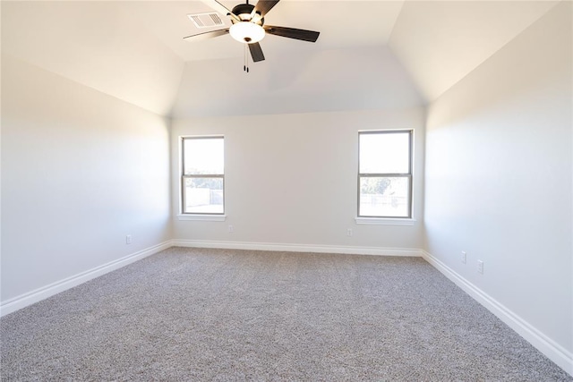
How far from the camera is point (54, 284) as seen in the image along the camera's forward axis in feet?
8.02

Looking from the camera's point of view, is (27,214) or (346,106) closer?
(27,214)

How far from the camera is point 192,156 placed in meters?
4.36

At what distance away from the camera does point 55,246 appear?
8.07 feet

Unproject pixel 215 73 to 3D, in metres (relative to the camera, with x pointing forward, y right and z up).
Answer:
(3.46, -1.09, 1.79)

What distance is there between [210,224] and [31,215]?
2.29 meters

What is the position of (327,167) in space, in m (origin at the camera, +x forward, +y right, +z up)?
(3.87, 0.69, 0.40)

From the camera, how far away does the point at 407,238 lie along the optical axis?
3.71 meters

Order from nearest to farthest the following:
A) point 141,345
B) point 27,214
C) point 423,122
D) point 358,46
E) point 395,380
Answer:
point 395,380
point 141,345
point 27,214
point 358,46
point 423,122

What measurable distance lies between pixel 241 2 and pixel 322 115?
199 cm

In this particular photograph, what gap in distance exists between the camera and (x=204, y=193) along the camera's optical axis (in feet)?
14.3

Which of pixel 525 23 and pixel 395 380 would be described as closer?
pixel 395 380

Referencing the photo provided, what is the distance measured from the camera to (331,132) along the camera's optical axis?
12.6 feet

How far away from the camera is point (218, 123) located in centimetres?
411

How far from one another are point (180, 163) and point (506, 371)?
4.76 metres

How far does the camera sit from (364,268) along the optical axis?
3.19m

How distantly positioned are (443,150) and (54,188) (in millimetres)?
4660

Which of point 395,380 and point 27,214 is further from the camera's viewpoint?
point 27,214

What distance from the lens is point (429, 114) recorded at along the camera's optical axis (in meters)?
3.44

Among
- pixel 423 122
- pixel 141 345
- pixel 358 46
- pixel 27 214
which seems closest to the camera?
pixel 141 345

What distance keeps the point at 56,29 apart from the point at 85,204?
71.6 inches

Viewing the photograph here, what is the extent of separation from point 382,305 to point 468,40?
8.78 feet

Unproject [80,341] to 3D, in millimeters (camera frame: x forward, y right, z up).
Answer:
(1729, -1574, -1147)
